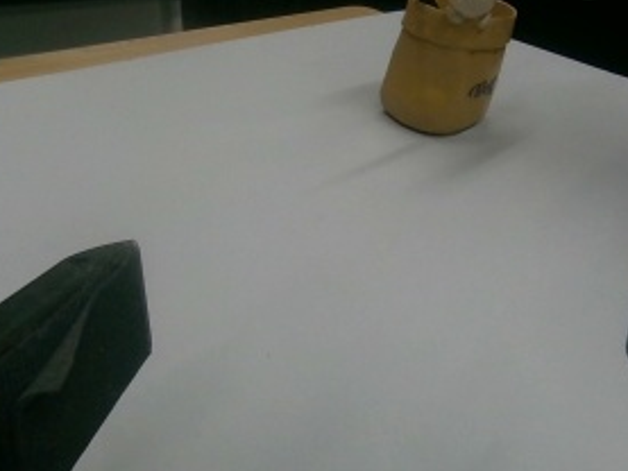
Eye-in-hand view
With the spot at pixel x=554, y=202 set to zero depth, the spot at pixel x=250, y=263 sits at -0.063m.
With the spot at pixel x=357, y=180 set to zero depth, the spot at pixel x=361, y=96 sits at 0.097m.
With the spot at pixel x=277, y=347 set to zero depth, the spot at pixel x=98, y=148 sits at 0.099m.
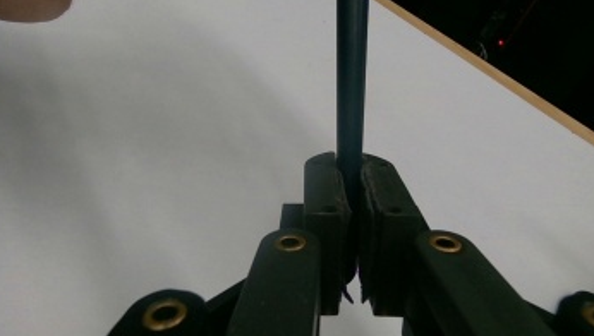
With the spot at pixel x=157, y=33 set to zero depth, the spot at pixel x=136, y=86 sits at -0.053m.
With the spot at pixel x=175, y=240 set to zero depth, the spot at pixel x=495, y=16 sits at 1.552m.
